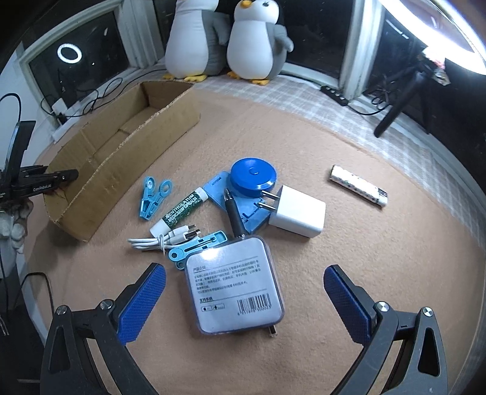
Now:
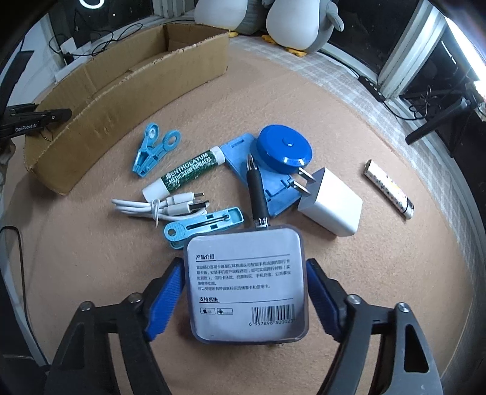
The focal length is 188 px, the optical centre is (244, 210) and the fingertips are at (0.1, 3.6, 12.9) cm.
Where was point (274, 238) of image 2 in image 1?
[244, 246]
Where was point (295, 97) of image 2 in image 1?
[260, 128]
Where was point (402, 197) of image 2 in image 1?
[372, 189]
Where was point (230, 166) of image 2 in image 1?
[213, 201]
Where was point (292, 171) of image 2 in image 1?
[261, 194]
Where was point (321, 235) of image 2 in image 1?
[295, 240]
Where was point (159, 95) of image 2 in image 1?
[149, 151]
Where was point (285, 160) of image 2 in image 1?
[256, 186]
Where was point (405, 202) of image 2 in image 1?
[376, 192]
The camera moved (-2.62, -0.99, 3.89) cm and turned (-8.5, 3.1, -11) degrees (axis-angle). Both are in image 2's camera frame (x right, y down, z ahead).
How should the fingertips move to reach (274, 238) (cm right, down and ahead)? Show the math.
Match in image 1: (244, 246)
Lens distortion: small
With the camera's turn undone = (244, 246) rotated by (8.5, -3.1, 11) degrees = (230, 216)
Shift in x = 230 - 274 = -44 px
Pixels from centre = 230 - 244 = -14 px
Depth = (focal length * move right - pixels from centre * move ahead) / shift = (188 * (-2.62) - (-14) * 3.89) / (-44) = (-492.56 - (-54.46)) / (-44) = -438.1 / (-44) = 10.0 cm
Right of the camera = (x - centre x) * depth / focal length = (274 - 244) * 10.0 / 188 = 1.6 cm
Down from the camera = (y - centre y) * depth / focal length = (238 - 210) * 10.0 / 188 = 1.5 cm
From the fingertips = (right, down, depth) - fingertips = (1.6, 1.5, 10.0) - (0.1, 3.6, 12.9) = (1.5, -2.1, -2.9) cm
If I closed now, would that point be between the fingertips? no
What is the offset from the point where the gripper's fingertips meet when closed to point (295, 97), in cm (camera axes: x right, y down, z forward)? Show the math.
Match in image 1: (260, 128)
Lens distortion: too large to triangulate
Depth by eye ≈ 19.5 cm
Right of the camera ≈ 6.3 cm
Down from the camera ≈ -13.9 cm
From the fingertips = (right, down, depth) - fingertips = (6.3, -13.9, 19.5) - (0.1, 3.6, 12.9) = (6.2, -17.5, 6.6) cm
If I closed now, would that point be between the fingertips? no
